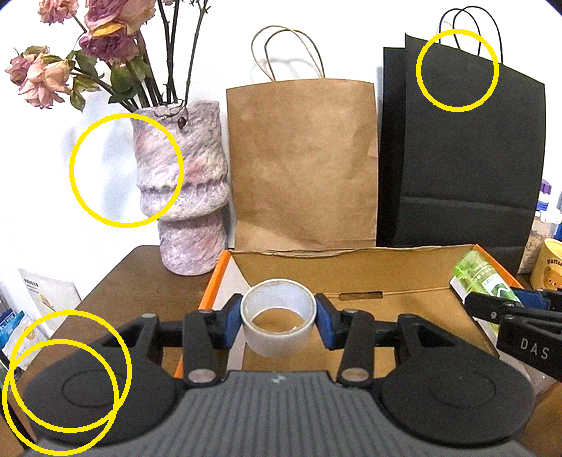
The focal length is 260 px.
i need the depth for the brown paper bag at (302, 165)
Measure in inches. 13.0
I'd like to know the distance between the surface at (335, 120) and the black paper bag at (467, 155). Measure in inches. 6.9
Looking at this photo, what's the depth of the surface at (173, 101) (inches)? 10.3
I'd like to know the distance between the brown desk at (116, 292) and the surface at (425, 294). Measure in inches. 17.2
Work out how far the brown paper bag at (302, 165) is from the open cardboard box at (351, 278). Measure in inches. 6.1
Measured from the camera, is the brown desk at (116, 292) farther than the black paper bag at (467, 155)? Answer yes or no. Yes
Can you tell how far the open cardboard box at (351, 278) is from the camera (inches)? 12.2
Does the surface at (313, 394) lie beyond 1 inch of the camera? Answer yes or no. Yes
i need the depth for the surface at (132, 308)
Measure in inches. 11.8
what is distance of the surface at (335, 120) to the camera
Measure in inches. 12.0
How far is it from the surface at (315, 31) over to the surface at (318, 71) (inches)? 2.7
